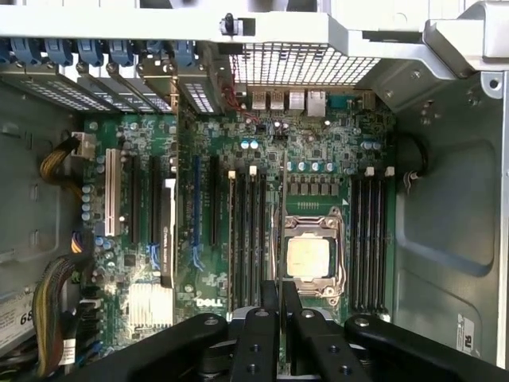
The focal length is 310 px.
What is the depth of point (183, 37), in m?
0.169
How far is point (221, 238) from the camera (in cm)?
32.2
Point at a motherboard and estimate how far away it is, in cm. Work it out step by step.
Position in the image: (203, 207)
Opposite edges: (93, 231), (392, 213)
Apparent size = sqrt((392 - 93)**2 + (231 - 213)**2) = 300 px
Actual size ~ 30.6 cm
Depth = focal length * actual size / apparent size = 310 * 30.6 / 300 = 31.6 cm
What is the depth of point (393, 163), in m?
0.323
